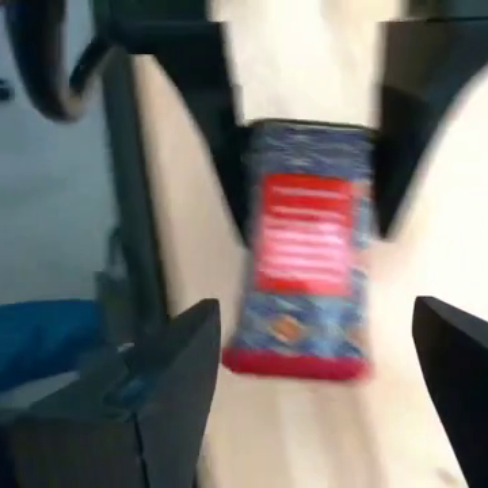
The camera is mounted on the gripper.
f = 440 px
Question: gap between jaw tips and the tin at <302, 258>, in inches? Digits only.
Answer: 1.1

